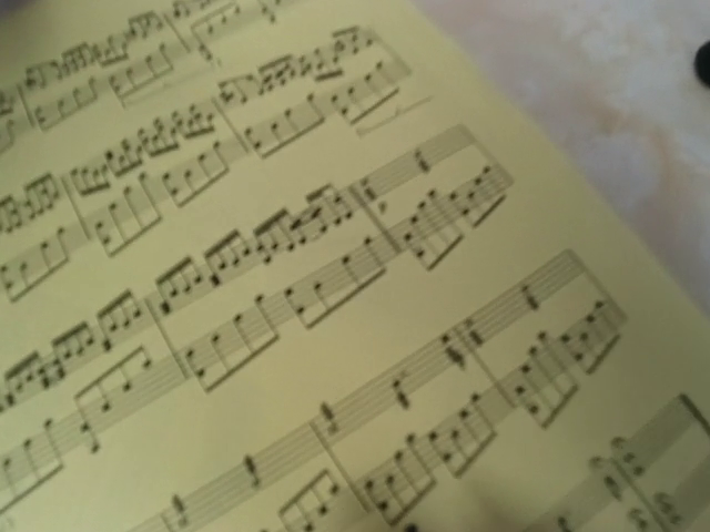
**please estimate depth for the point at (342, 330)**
Approx. 5.2 inches

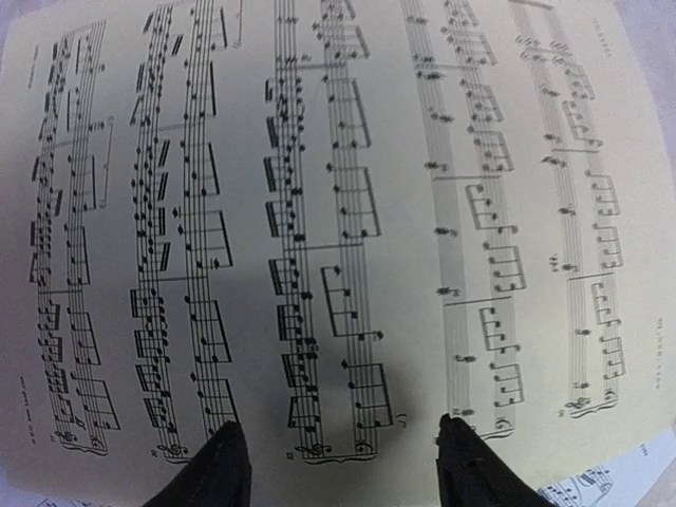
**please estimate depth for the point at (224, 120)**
Approx. 4.4 inches

